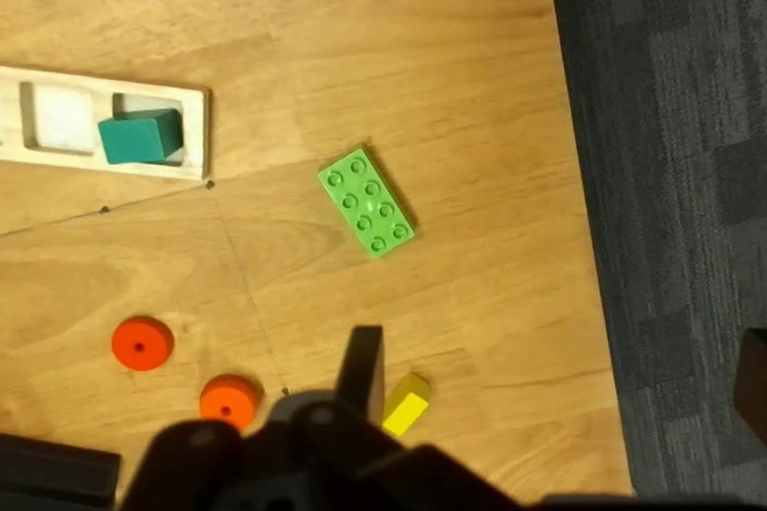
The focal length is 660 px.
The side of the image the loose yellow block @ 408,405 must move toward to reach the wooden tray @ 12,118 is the left.
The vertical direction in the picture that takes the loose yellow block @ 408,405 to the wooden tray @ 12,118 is up.
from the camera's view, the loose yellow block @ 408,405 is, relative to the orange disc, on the right.
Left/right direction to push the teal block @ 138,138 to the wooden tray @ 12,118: left.
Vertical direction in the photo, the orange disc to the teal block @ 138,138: up.
